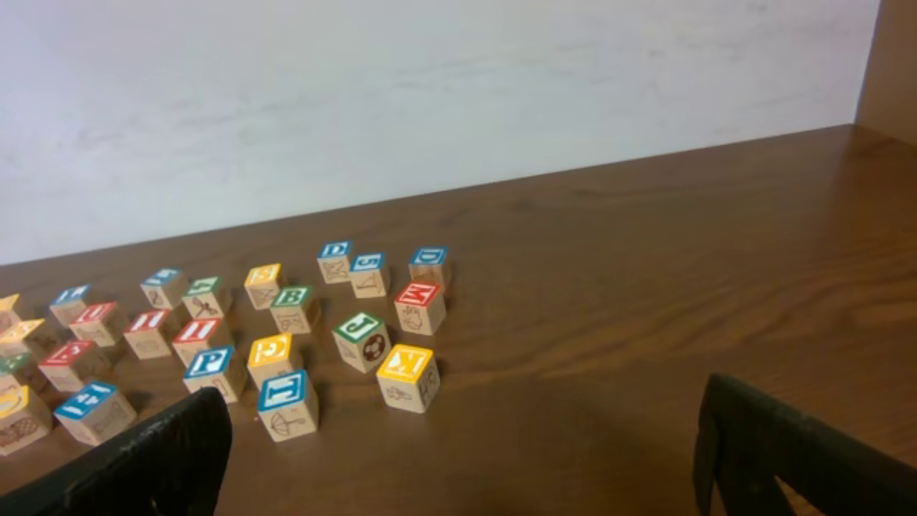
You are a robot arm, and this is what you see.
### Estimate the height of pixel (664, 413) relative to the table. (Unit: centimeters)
0.0

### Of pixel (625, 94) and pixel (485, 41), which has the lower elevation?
pixel (625, 94)

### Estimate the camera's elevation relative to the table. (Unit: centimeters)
24.2

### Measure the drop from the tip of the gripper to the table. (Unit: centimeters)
16.5

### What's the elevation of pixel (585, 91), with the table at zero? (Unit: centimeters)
9.9

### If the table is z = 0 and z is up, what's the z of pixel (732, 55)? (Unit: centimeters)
11.2

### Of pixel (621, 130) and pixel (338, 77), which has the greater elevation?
pixel (338, 77)

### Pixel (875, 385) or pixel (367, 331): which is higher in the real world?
pixel (367, 331)

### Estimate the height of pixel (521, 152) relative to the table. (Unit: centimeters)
3.5

